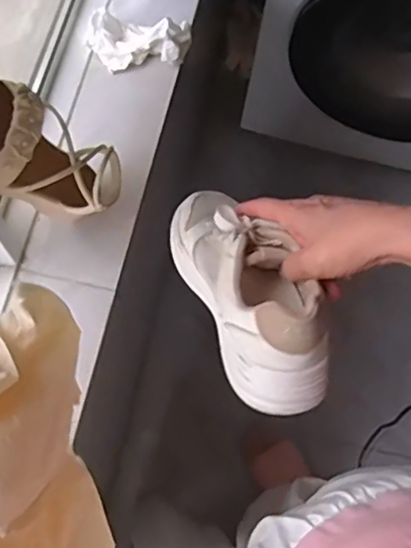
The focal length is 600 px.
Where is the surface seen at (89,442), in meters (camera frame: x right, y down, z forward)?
(-0.264, 0.380, 1.413)

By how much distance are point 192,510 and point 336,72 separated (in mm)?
1023

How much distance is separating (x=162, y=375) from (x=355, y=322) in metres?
0.470

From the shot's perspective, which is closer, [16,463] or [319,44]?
[16,463]

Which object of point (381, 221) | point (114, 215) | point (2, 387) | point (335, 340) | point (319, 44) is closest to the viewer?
point (2, 387)

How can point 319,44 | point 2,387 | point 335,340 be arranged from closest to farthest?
1. point 2,387
2. point 319,44
3. point 335,340

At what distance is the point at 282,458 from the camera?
1.344m

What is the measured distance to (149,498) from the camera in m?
1.417

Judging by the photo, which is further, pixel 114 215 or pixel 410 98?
pixel 410 98

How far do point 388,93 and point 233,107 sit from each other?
0.419 m

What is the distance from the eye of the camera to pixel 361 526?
1.384 feet

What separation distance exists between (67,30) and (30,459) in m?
0.653

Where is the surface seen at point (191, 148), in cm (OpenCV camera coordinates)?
(-3.6, -31.7, 148.9)

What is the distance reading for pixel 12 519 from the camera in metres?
0.355

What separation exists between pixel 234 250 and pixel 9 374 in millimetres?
207

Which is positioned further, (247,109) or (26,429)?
(247,109)

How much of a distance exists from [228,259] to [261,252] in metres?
0.031

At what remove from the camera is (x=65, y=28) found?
2.720ft

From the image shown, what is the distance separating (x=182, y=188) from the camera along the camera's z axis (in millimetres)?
1491

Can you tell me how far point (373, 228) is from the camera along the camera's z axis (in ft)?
1.430

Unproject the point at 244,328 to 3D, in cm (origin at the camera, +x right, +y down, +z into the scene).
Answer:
(3.0, 4.0, 46.4)

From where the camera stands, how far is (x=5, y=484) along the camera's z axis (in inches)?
13.82

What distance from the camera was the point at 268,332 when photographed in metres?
0.452
